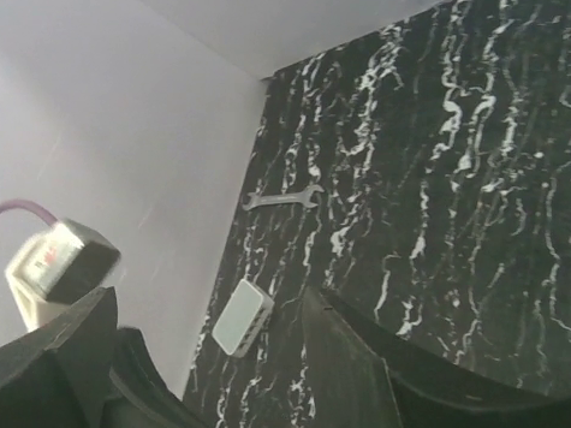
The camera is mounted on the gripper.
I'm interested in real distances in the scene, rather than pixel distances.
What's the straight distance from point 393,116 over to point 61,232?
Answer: 22 inches
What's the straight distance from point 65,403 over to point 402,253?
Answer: 23 inches
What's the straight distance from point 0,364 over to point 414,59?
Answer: 29 inches
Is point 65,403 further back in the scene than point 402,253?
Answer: no
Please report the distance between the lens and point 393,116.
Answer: 29 inches
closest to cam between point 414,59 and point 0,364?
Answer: point 0,364
